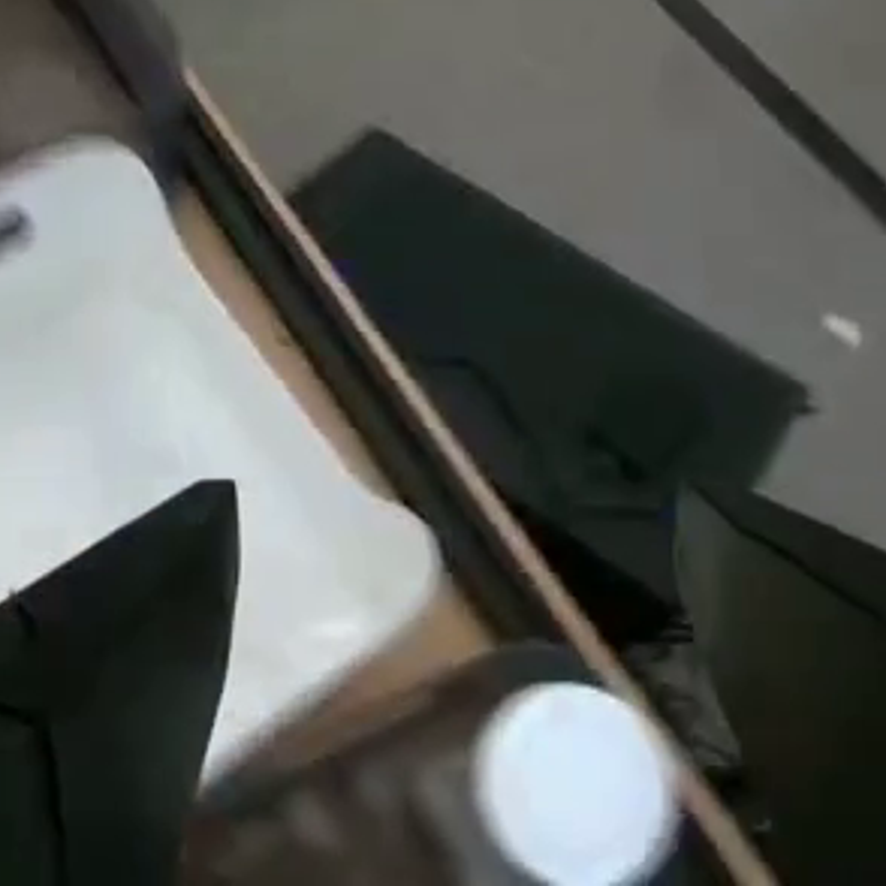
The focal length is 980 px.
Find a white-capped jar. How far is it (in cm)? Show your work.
Pixel: (577, 782)
Opposite edges: (471, 785), (670, 785)
Size in pixels = 670 - 471 = 199 px
Actual size ≈ 4.6 cm
Depth = focal length * actual size / size in pixels = 980 * 4.6 / 199 = 22.7 cm
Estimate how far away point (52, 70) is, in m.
0.44
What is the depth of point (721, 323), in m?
1.45
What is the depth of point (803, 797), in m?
0.08
